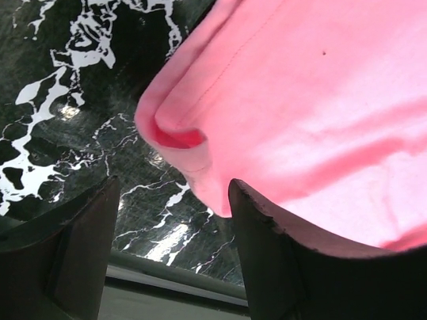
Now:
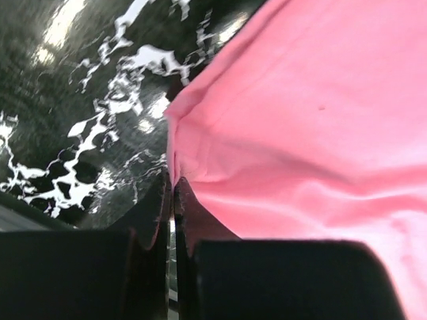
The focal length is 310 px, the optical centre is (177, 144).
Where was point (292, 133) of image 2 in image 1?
[284, 79]
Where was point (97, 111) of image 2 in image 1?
[56, 66]
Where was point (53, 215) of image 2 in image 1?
[0, 213]
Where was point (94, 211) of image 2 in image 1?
[56, 199]
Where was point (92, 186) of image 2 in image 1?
[52, 168]
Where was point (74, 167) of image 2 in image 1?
[25, 146]
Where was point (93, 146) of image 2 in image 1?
[52, 114]
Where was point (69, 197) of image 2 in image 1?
[21, 186]
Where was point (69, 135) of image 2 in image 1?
[17, 102]
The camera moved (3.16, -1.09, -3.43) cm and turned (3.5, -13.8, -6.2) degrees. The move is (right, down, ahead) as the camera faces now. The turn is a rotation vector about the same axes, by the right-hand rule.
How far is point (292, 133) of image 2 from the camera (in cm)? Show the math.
In image 1: (284, 79)
Lens distortion: small
Without the rotation = (284, 79) rotated by (-3.5, 13.8, 6.2) degrees = (382, 109)
Disparity in x = 382 - 292 = 90 px
Pixels from centre = 382 - 177 = 205 px
Depth = (focal length · move right - pixels from centre · move ahead) / disparity = (310 · 3.16 - 205 · (-3.43)) / 90 = (979.6 - (-703.15)) / 90 = 1682.75 / 90 = 18.7 cm
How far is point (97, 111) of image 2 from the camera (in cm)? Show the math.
In image 1: (56, 66)
Lens distortion: small
Without the rotation = (56, 66) rotated by (-3.5, 13.8, 6.2) degrees = (144, 82)
Disparity in x = 144 - 97 = 47 px
Pixels from centre = 144 - 177 = -33 px
Depth = (focal length · move right - pixels from centre · move ahead) / disparity = (310 · 3.16 - (-33) · (-3.43)) / 47 = (979.6 - 113.19) / 47 = 866.41 / 47 = 18.4 cm
